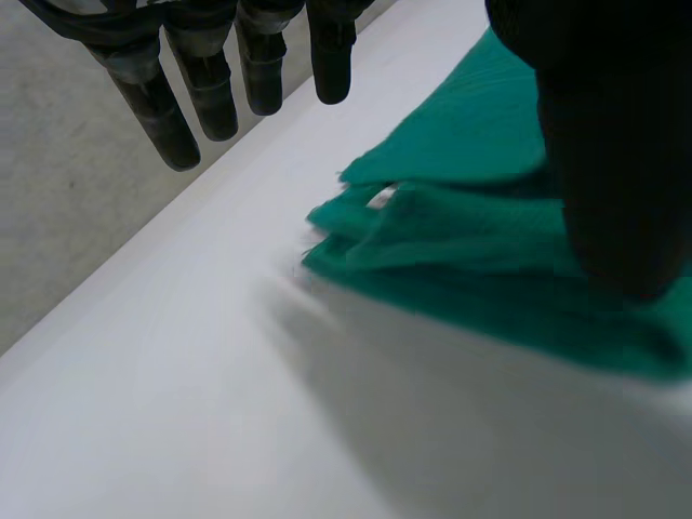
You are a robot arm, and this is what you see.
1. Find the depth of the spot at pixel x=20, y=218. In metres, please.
0.525 m
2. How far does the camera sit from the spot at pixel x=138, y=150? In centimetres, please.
56.4 cm
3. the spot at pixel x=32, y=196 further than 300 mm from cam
yes
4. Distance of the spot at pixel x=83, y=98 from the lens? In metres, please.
0.528 m
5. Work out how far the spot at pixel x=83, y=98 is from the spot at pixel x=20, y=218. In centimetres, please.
17.0 cm
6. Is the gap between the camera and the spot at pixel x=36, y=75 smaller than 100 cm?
yes
